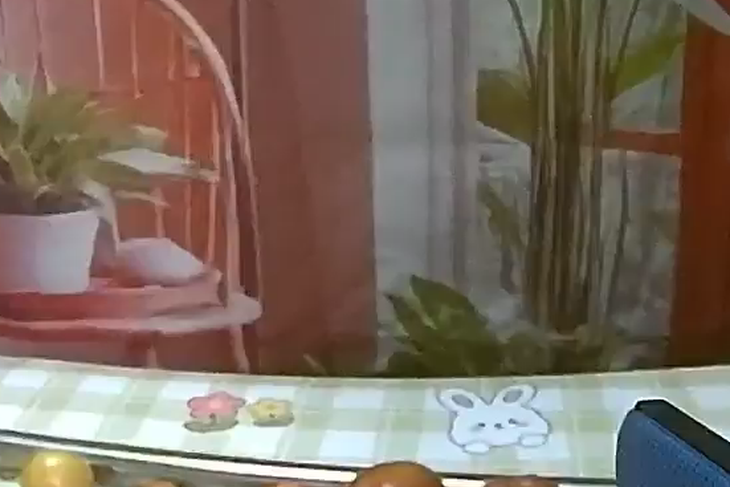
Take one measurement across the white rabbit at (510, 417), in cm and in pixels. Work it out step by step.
Real size ≈ 6.8 cm
Opposite edges: (450, 422), (544, 415)
Size in the image = √((544 − 450)² + (422 − 415)²) = 94 px
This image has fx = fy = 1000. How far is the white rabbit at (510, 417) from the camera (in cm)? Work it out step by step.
Depth = focal length × real size / size in the image = 1000 × 6.8 / 94 = 72.3 cm
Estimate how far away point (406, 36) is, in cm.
85.0
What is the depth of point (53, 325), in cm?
97.6
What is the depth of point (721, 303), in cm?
90.1
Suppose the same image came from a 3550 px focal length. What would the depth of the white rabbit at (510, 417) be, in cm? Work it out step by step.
Depth = focal length × real size / size in the image = 3550 × 6.8 / 94 = 256.8 cm
